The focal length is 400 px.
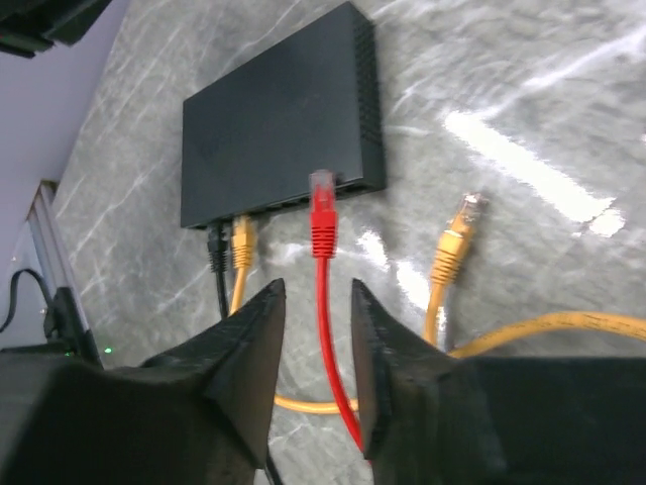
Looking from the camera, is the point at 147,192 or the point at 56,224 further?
the point at 56,224

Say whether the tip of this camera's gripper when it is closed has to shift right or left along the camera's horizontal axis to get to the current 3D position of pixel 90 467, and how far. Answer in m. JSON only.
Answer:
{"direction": "left", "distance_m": 0.017}

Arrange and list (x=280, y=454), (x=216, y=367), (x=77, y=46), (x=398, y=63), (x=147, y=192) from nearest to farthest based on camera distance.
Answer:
(x=216, y=367), (x=398, y=63), (x=280, y=454), (x=147, y=192), (x=77, y=46)

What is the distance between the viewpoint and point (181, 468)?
0.056 meters

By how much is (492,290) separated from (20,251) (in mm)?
691

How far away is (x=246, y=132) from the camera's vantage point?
0.252m

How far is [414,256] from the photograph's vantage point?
7.87 inches

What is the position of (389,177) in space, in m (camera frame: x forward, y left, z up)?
(0.213, -0.031, 0.034)

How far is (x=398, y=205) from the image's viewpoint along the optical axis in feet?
0.683

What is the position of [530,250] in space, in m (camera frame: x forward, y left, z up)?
(0.167, -0.084, -0.004)

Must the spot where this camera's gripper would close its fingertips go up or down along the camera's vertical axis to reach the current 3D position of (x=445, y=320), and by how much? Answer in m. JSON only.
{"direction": "down", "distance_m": 0.019}

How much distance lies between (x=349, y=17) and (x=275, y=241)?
0.138 m

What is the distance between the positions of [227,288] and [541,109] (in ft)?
0.730

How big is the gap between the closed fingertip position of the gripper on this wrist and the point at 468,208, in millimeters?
79

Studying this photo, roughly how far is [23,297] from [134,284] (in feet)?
1.086

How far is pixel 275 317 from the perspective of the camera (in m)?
0.113

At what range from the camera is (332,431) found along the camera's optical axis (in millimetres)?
221

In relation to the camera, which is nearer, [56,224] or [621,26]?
[621,26]

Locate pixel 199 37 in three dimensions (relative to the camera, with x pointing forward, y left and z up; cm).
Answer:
(34.5, 11.5, 17.7)

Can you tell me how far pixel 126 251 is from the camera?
0.393m

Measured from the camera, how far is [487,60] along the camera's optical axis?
7.31 inches

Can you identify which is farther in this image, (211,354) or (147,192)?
(147,192)

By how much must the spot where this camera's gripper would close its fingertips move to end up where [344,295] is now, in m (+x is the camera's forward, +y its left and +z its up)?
(0.075, -0.013, -0.013)

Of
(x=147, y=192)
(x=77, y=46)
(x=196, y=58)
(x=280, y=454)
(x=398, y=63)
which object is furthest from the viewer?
(x=77, y=46)

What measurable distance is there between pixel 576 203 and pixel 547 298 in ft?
0.131

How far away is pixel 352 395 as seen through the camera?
0.704 feet

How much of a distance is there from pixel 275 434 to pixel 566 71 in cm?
24.8
